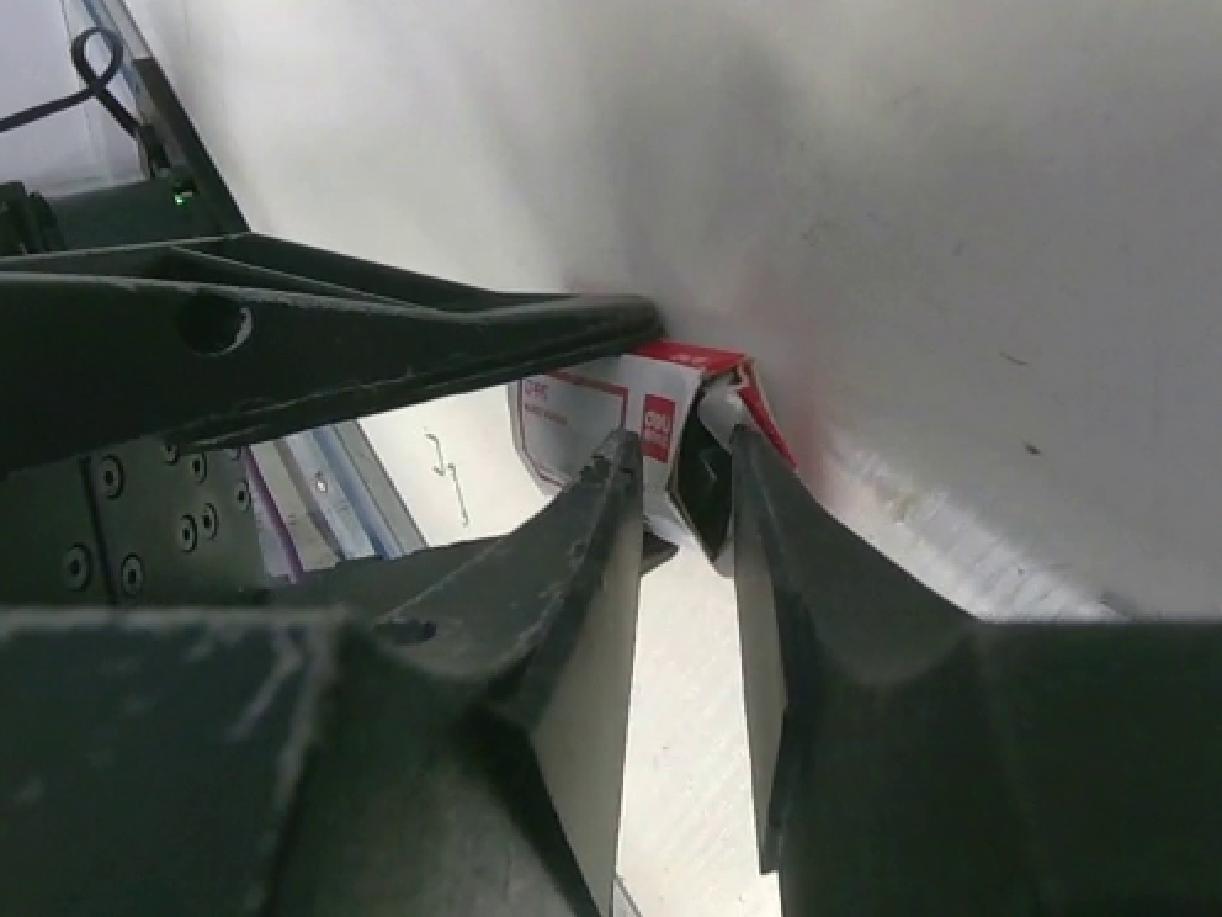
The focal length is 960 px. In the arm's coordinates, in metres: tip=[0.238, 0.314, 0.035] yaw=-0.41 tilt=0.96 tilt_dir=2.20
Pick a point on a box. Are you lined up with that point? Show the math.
Box: pixel (673, 393)
Spot straight below the gripper: (710, 435)
Offset right in the image ≈ -0.009 m
Offset up in the image ≈ 0.005 m
Image right, in the arm's axes = (cos(yaw), sin(yaw)) = (cos(-0.41), sin(-0.41)) = (0.917, -0.399)
Image up, in the arm's axes = (-sin(yaw), cos(yaw)) = (0.399, 0.917)
Move = offset right × image right + offset up × image up = -0.009 × (0.917, -0.399) + 0.005 × (0.399, 0.917) = (-0.006, 0.008) m
Target = tip + move = (0.238, 0.314) + (-0.006, 0.008) = (0.232, 0.322) m
Distance to move = √((-0.006)² + 0.008²) = 0.010 m
Lined up (within 0.02 m)? 0.010 < 0.02, so yes
